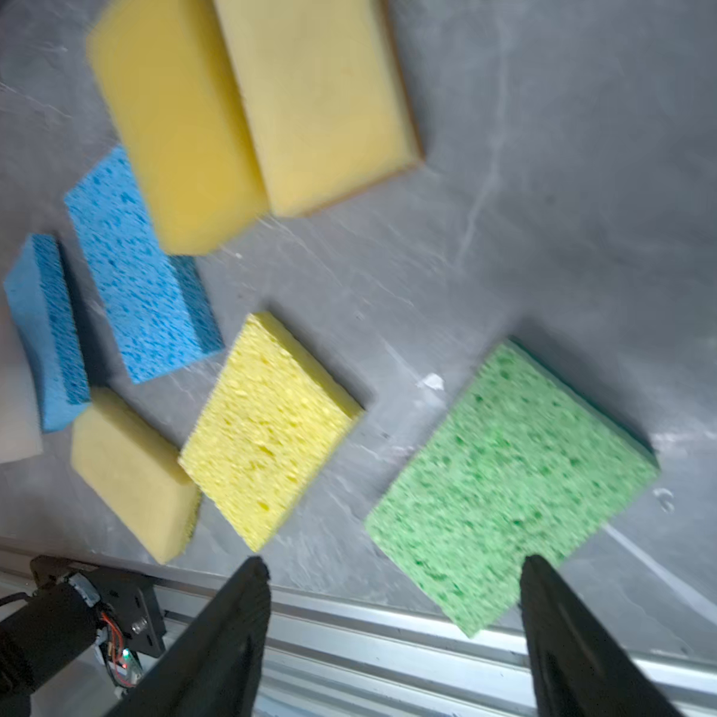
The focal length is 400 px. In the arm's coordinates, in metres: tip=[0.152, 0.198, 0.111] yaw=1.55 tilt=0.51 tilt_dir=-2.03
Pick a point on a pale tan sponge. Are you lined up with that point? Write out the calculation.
Pale tan sponge: pixel (313, 53)
Spot straight below the gripper: (480, 429)
Error right in the picture ≈ -0.075 m
Error up in the picture ≈ 0.138 m
Picture right, in the arm's axes = (cos(yaw), sin(yaw)) = (cos(1.55), sin(1.55)) = (0.021, 1.000)
Picture up, in the arm's axes = (-sin(yaw), cos(yaw)) = (-1.000, 0.021)
Move = error right * picture right + error up * picture up = -0.075 * (0.021, 1.000) + 0.138 * (-1.000, 0.021) = (-0.140, -0.072) m
Goal = tip + move = (0.152, 0.198) + (-0.140, -0.072) = (0.012, 0.126) m
Distance to move = sqrt((-0.140)^2 + (-0.072)^2) = 0.157 m
Lined up (within 0.02 m)? 0.157 >= 0.02, so no
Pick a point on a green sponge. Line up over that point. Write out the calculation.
Green sponge: pixel (529, 469)
Spot straight below the gripper: (480, 429)
Error right in the picture ≈ 0.020 m
Error up in the picture ≈ -0.013 m
Picture right, in the arm's axes = (cos(yaw), sin(yaw)) = (cos(1.55), sin(1.55)) = (0.021, 1.000)
Picture up, in the arm's axes = (-sin(yaw), cos(yaw)) = (-1.000, 0.021)
Move = error right * picture right + error up * picture up = 0.020 * (0.021, 1.000) + (-0.013) * (-1.000, 0.021) = (0.013, 0.020) m
Goal = tip + move = (0.152, 0.198) + (0.013, 0.020) = (0.165, 0.218) m
Distance to move = sqrt(0.013^2 + 0.020^2) = 0.024 m
Lined up before moving (within 0.02 m)? 0.024 >= 0.02, so no
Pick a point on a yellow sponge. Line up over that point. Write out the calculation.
Yellow sponge: pixel (278, 416)
Spot straight below the gripper: (480, 429)
Error right in the picture ≈ -0.108 m
Error up in the picture ≈ -0.015 m (measured in the arm's xy plane; from this camera angle, the point appears above the landing spot)
Picture right, in the arm's axes = (cos(yaw), sin(yaw)) = (cos(1.55), sin(1.55)) = (0.021, 1.000)
Picture up, in the arm's axes = (-sin(yaw), cos(yaw)) = (-1.000, 0.021)
Move = error right * picture right + error up * picture up = -0.108 * (0.021, 1.000) + (-0.015) * (-1.000, 0.021) = (0.013, -0.108) m
Goal = tip + move = (0.152, 0.198) + (0.013, -0.108) = (0.165, 0.090) m
Distance to move = sqrt(0.013^2 + (-0.108)^2) = 0.109 m
Lined up before moving (within 0.02 m)? 0.109 >= 0.02, so no
